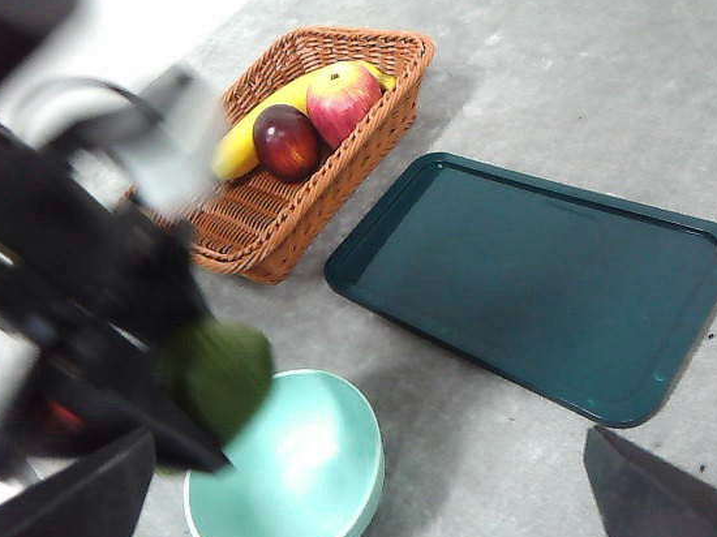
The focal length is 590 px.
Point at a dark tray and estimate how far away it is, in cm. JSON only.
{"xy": [541, 287], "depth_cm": 41.2}
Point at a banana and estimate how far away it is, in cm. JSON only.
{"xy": [248, 130], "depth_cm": 55.3}
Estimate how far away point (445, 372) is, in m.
0.40
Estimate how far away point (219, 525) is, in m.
0.34
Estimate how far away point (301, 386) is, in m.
0.37
